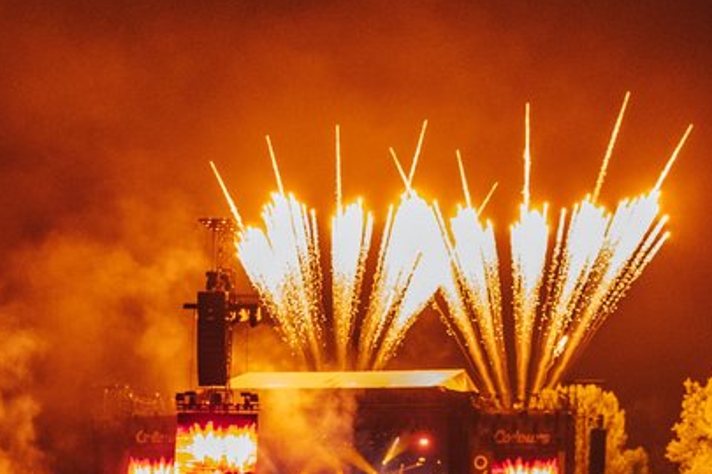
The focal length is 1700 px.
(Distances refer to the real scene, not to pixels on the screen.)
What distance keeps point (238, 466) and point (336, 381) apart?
58.9 ft

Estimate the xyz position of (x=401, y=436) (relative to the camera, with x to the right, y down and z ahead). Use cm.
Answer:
(152, 662, 5642)

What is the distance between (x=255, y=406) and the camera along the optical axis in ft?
137

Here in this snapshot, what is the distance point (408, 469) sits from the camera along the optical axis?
2201 inches

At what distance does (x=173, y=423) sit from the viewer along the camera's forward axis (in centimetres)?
5220

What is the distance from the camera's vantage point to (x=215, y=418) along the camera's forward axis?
1649 inches

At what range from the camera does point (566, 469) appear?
44.8 metres

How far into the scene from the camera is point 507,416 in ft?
152

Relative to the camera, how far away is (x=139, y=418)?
5397cm

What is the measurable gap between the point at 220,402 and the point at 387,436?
1528cm

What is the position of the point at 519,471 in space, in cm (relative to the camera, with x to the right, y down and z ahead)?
(423, 607, 4396)

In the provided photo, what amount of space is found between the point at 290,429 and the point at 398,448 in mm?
4426

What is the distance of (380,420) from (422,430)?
5.09 feet

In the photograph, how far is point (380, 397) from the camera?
5729cm

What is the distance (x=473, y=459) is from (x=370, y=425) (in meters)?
4.16

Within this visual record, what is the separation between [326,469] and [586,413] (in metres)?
9.17

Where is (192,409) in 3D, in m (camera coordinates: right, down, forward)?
(-4.02, 4.27, 42.11)

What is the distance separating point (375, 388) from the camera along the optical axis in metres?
57.7
